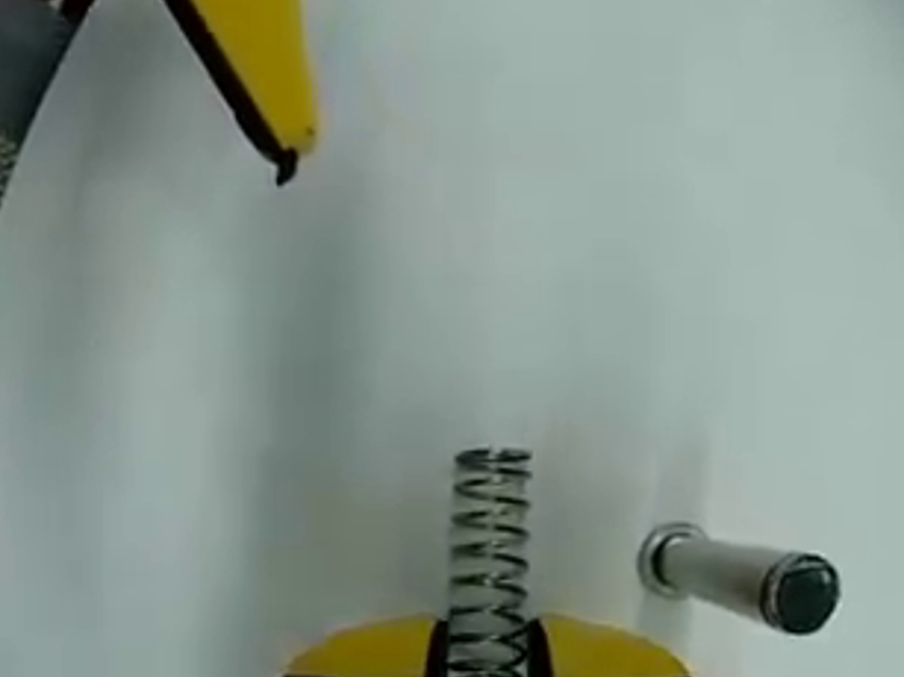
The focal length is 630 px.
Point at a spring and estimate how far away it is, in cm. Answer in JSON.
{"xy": [493, 554], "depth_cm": 12.2}
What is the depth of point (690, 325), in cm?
13.4
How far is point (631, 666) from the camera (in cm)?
8.8
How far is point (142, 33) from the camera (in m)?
0.16
